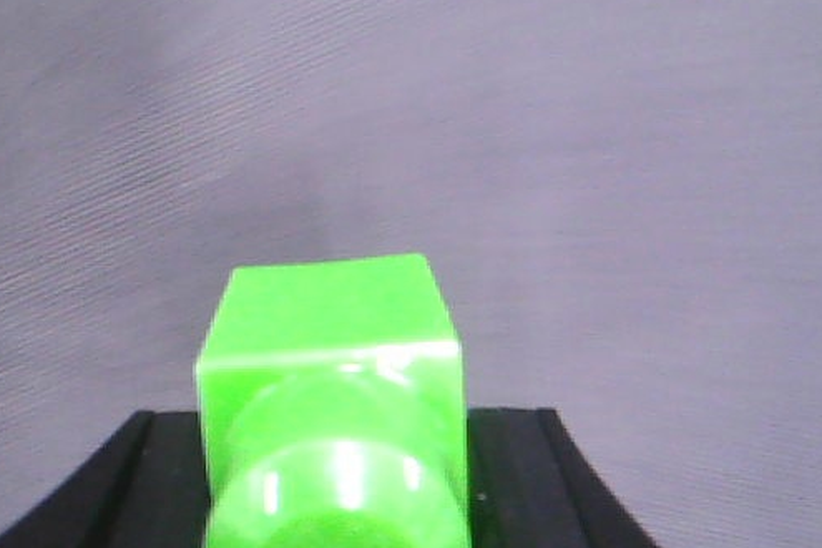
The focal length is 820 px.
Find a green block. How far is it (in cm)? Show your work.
Location: (329, 364)
Edge pixels: (209, 470), (465, 457)
Span in the image = √((465 − 209)² + (470 − 457)²) = 256 px
Real span ≈ 2.9 cm
Distance from the camera = focal length × real span ÷ span in the image = 820 × 2.9 ÷ 256 = 9.3 cm
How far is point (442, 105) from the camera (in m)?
0.187
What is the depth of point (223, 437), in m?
0.093
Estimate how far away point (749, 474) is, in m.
0.191
